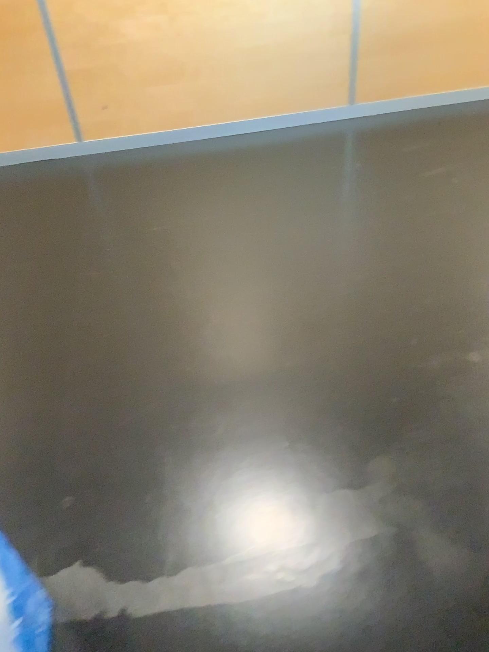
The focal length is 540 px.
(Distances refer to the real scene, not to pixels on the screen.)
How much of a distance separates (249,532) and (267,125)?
2.56m

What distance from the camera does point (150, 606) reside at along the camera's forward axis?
127 centimetres

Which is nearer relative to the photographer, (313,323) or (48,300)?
(313,323)

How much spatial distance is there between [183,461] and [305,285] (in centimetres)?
89

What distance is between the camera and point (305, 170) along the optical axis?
9.47 feet

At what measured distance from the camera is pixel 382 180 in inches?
108

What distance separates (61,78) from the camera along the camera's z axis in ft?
9.69

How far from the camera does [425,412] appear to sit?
163 centimetres

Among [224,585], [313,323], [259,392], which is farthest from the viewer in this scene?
[313,323]

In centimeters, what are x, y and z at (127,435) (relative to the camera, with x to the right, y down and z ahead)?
(-35, 35, 164)

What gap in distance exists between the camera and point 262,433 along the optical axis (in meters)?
1.62

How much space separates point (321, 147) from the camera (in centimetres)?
310

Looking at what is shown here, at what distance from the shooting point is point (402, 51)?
315cm

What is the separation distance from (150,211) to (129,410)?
1.26m

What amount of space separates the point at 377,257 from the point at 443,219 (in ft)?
1.44

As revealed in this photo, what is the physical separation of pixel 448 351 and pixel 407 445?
0.43m

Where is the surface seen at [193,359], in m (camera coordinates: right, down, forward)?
(-0.17, 0.14, 1.87)

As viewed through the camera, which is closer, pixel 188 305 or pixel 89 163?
pixel 188 305

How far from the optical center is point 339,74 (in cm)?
317

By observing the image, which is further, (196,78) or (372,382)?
(196,78)

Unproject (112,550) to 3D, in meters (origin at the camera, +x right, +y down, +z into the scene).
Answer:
(-0.33, 0.59, 1.37)

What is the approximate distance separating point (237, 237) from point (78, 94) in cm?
139

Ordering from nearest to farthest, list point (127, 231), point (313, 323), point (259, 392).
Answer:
point (259, 392) → point (313, 323) → point (127, 231)
